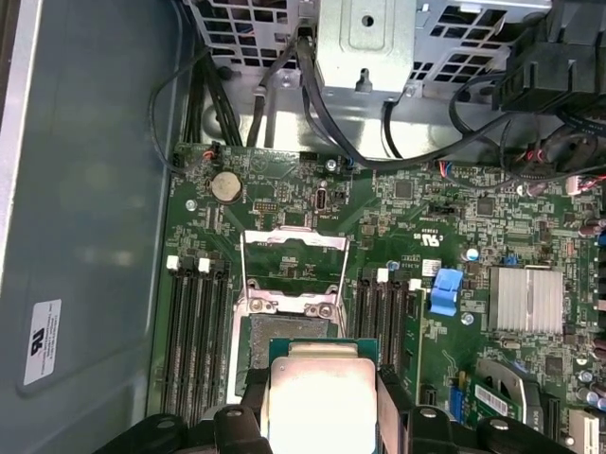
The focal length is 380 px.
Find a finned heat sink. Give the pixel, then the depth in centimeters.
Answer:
(529, 298), 24.6 centimeters

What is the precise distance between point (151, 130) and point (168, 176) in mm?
42

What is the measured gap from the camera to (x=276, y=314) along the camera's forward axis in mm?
251

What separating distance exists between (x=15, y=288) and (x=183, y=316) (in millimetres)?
131

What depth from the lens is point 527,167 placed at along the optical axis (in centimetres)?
25.8

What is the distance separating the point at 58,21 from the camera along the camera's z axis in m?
0.128

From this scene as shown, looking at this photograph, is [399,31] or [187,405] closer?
[399,31]

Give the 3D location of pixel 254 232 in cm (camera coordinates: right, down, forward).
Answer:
(-3.2, 0.1, 25.5)

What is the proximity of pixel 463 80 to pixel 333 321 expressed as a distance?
0.197 m

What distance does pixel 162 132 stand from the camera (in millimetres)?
244

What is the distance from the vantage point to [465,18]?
204mm

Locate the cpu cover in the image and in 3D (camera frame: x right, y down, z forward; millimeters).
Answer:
(294,241), at (-4, 7, 255)

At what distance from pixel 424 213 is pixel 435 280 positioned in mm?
47

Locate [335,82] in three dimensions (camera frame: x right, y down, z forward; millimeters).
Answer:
(17, -73, 184)

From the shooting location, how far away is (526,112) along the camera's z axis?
0.218 metres

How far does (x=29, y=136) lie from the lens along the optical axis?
0.120 meters

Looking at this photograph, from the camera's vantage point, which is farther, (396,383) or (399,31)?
(399,31)

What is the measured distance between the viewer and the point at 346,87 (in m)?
0.184
